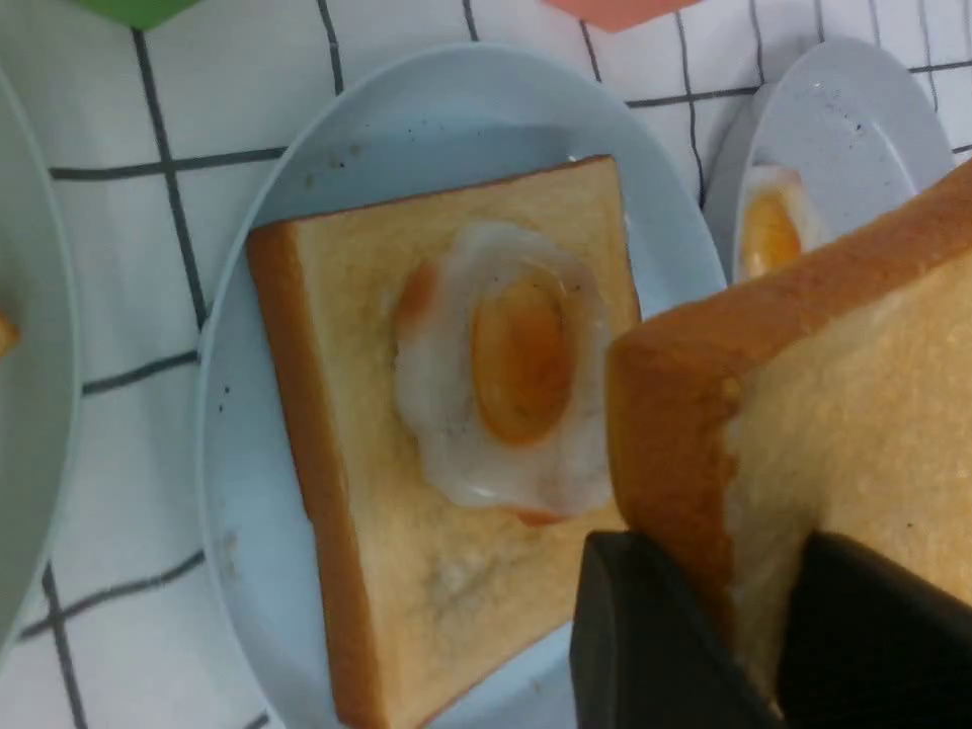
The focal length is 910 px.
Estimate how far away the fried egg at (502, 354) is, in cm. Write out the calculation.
Real size ≈ 7.1 cm
Edges: (502, 222), (502, 506)
Size in the image = 506 − 222 = 284 px
Distance from the camera = focal length × real size / size in the image = 910 × 7.1 / 284 = 22.8 cm
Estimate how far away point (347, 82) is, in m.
0.23
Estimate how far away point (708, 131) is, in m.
0.32
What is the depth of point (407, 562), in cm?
21.1
